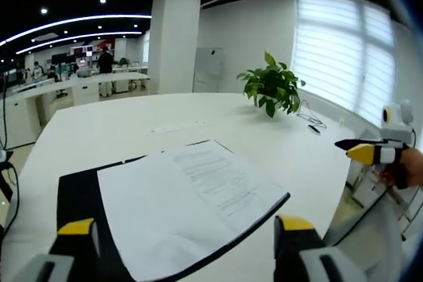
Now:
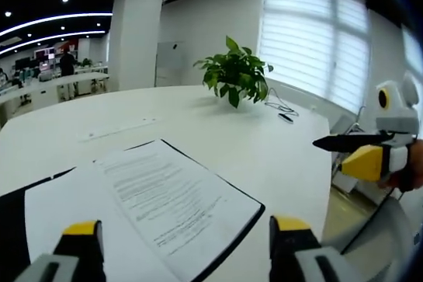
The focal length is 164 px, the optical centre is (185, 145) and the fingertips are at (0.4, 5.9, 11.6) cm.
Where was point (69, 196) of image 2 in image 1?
[145, 176]
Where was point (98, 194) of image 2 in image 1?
[171, 175]
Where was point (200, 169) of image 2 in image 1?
[244, 164]
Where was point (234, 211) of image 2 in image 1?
[269, 193]
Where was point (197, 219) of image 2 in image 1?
[245, 195]
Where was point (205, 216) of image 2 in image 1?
[250, 194]
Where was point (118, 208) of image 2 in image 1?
[188, 185]
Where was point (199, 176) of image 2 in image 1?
[243, 169]
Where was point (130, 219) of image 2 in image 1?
[199, 193]
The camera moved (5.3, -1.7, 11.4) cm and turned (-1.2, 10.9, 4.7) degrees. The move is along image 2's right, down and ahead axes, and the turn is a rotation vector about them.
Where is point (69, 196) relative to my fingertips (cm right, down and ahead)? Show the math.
Same point in image 1: (145, 176)
Lens distortion: too large to triangulate
Depth ≈ 22.5 cm
Right of the camera ≈ -20.6 cm
Down from the camera ≈ 9.0 cm
Offset = (right, down, depth) - fingertips = (-20.6, 9.0, 22.5) - (0.4, 5.9, 11.6) = (-21.0, 3.1, 10.9) cm
Between the fingers? no
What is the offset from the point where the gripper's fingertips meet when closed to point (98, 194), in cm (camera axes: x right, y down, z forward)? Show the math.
Same point in image 1: (171, 175)
Lens distortion: too large to triangulate
Depth ≈ 24.1 cm
Right of the camera ≈ -14.9 cm
Down from the camera ≈ 8.4 cm
Offset = (right, down, depth) - fingertips = (-14.9, 8.4, 24.1) - (0.4, 5.9, 11.6) = (-15.3, 2.5, 12.5) cm
Between the fingers? no
